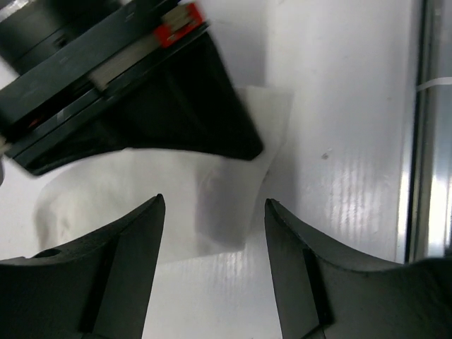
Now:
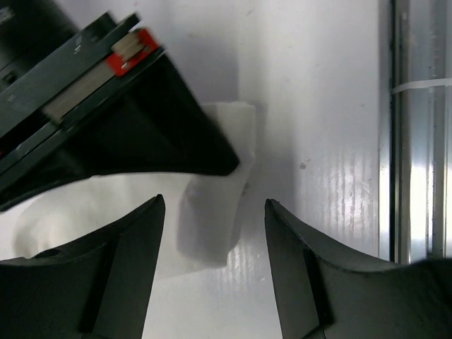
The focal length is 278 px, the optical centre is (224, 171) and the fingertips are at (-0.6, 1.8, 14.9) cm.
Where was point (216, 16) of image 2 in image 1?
[247, 4]
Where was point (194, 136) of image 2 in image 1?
[225, 116]
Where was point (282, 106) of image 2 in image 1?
[307, 96]
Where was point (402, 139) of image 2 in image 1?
[426, 135]
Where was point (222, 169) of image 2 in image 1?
[246, 153]
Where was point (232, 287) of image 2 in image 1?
[246, 274]
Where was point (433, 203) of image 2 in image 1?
out of view
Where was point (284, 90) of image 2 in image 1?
[310, 80]
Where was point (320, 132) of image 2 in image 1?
[344, 123]
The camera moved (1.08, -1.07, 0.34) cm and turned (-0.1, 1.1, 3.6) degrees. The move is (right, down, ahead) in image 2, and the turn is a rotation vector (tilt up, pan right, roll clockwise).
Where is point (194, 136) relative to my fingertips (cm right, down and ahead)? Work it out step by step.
In image 1: (225, 116)
Lens distortion: small
Without the rotation = (225, 116) rotated by (0.1, -1.1, -3.6) degrees = (216, 116)
Parallax in x = 216 - 194 = 22 px
Pixels from centre = 216 - 224 = -8 px
Depth = (focal length * move right - pixels from centre * move ahead) / parallax = (278 * 1.08 - (-8) * 0.34) / 22 = (300.24 - (-2.72)) / 22 = 302.96 / 22 = 13.8 cm
Right of the camera = (x - centre x) * depth / focal length = (194 - 224) * 13.8 / 278 = -1.5 cm
Down from the camera = (y - centre y) * depth / focal length = (136 - 171) * 13.8 / 278 = -1.7 cm
Offset = (right, down, depth) - fingertips = (-1.5, -1.7, 13.8) - (-0.6, 1.8, 14.9) = (-0.9, -3.5, -1.1) cm
Between the fingers? no
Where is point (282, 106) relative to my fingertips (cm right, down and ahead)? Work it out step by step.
In image 1: (307, 96)
Lens distortion: small, but the parallax is too slight for a reliable depth
Depth by eye: about 17.7 cm
Right of the camera = (x - centre x) * depth / focal length = (282 - 224) * 17.7 / 278 = 3.7 cm
Down from the camera = (y - centre y) * depth / focal length = (106 - 171) * 17.7 / 278 = -4.1 cm
Offset = (right, down, depth) - fingertips = (3.7, -4.1, 17.7) - (-0.6, 1.8, 14.9) = (4.3, -5.9, 2.8) cm
Between the fingers? no
